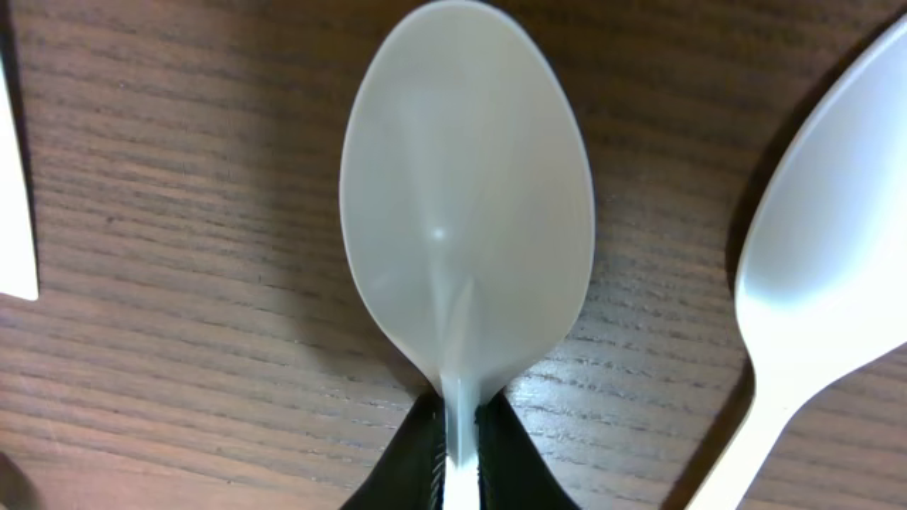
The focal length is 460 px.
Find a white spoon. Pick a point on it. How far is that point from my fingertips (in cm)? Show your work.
Where the fingertips would meet: at (451, 418), depth ≈ 9.5 cm
White spoon: at (468, 213), depth ≈ 7.6 cm
Forward = object depth − fingertip depth = 7.6 − 9.5 = -1.9 cm
Right of the fingertips ≈ 0.3 cm
Down from the fingertips ≈ -4.1 cm
Total distance = √(forward² + right² + down²) = √((-1.9)² + 0.3² + (-4.1)²) = 4.5 cm
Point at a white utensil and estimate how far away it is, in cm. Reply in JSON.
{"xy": [17, 242], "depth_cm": 8.5}
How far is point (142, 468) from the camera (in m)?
0.113
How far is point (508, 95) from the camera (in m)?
0.068
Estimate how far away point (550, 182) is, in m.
0.074
